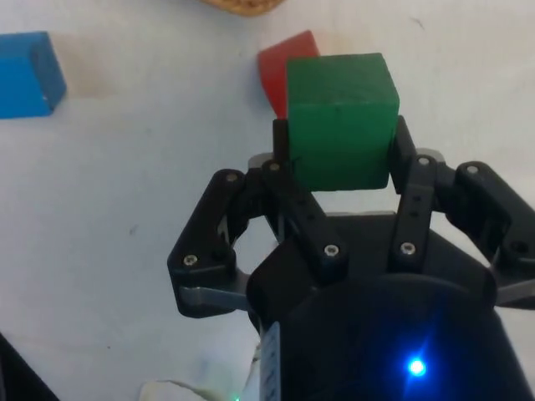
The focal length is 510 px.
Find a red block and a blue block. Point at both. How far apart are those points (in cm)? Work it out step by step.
Red block: at (271, 72), depth: about 39.2 cm
Blue block: at (29, 73), depth: about 38.2 cm
Gap in the image plane: about 18.0 cm
Depth gap = 39.2 - 38.2 = 1.0 cm
Straight-line distance = sqrt(gap in the image plane^2 + depth gap^2) = sqrt(18.0^2 + 1.0^2) = 18.0 cm
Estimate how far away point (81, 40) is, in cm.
41.7
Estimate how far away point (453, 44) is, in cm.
43.0
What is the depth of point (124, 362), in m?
0.70
